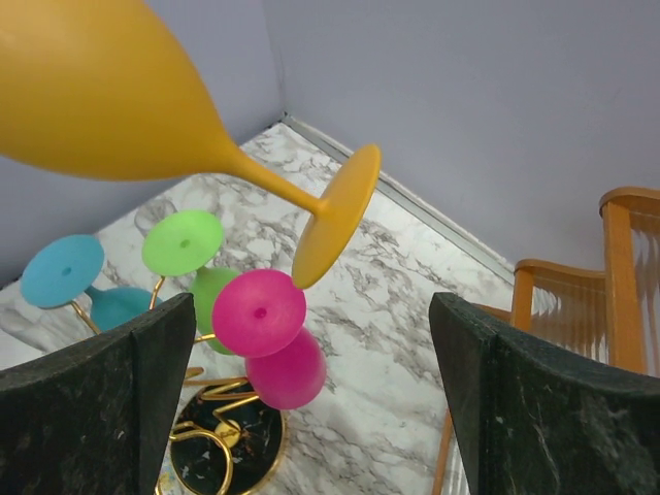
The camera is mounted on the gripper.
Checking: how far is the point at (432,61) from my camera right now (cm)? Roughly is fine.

58 cm.

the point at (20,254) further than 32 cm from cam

Yes.

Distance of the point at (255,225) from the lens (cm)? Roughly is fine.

77 cm.

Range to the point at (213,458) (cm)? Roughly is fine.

52 cm.

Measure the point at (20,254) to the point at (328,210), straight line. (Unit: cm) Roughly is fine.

82 cm.

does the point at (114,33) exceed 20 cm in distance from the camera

No.

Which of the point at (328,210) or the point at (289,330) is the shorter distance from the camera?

The point at (328,210).

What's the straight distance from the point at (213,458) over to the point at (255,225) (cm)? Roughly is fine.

40 cm.

